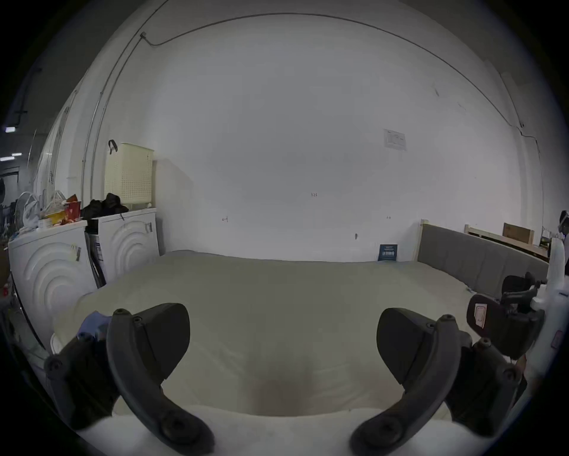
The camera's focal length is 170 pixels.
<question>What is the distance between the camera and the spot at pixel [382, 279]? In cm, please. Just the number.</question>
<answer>83.2</answer>
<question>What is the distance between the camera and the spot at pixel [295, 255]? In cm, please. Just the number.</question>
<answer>120.9</answer>
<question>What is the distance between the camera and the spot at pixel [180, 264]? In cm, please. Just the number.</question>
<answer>92.1</answer>
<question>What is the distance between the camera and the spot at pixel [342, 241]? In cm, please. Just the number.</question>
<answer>118.4</answer>
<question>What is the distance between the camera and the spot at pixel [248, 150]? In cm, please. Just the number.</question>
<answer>110.5</answer>
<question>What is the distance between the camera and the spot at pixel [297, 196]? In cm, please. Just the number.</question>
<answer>114.7</answer>
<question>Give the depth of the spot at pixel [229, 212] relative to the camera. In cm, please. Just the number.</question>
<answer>118.8</answer>
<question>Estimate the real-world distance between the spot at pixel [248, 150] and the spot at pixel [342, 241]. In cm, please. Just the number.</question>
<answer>94.9</answer>
